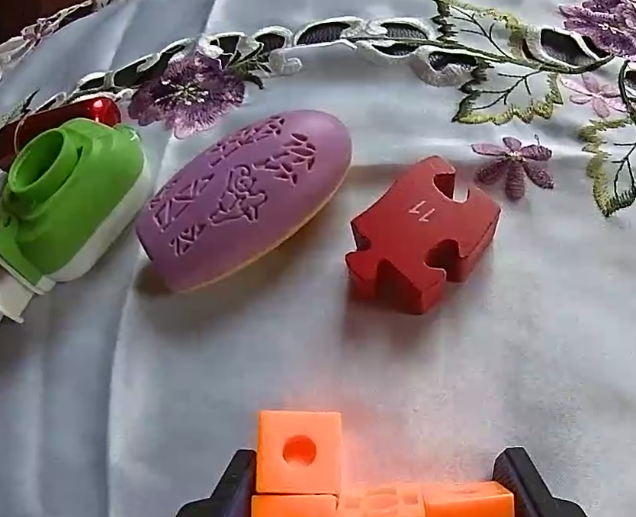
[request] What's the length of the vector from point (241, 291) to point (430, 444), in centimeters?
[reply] Between point (241, 291) and point (430, 444), the distance is 7.3 centimeters.
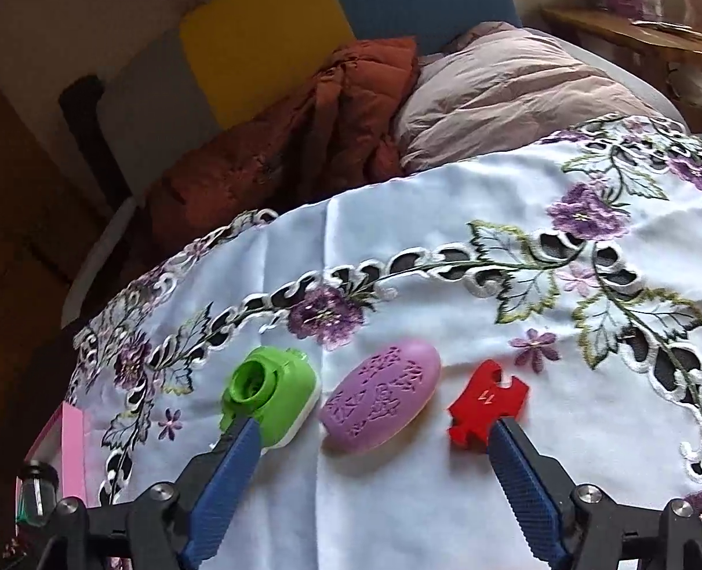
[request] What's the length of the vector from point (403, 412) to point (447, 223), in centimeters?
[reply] Between point (403, 412) and point (447, 223), the distance is 15.8 centimeters.
